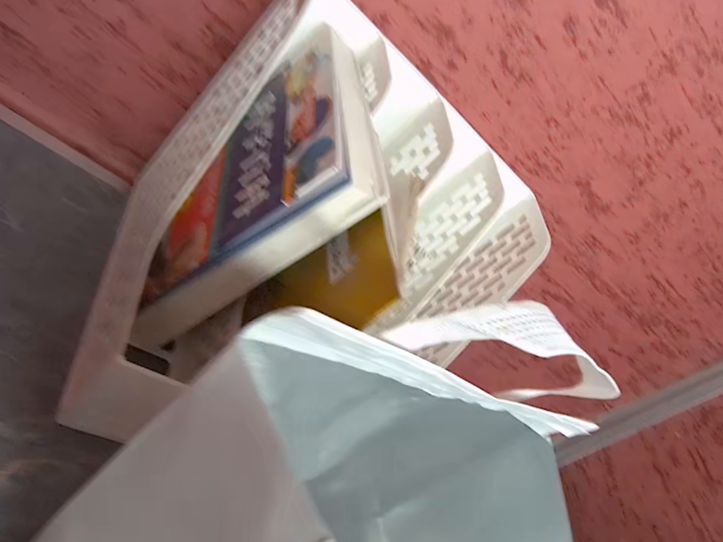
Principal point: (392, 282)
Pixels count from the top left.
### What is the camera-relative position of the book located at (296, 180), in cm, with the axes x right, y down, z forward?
[-6.2, -6.5, 36.0]

